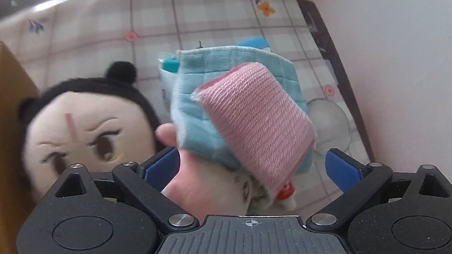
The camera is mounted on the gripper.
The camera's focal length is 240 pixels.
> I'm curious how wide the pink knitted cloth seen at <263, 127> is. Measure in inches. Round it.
4 in.
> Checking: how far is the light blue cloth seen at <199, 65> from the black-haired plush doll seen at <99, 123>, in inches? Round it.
5 in.
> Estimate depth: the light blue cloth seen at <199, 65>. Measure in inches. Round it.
10 in.
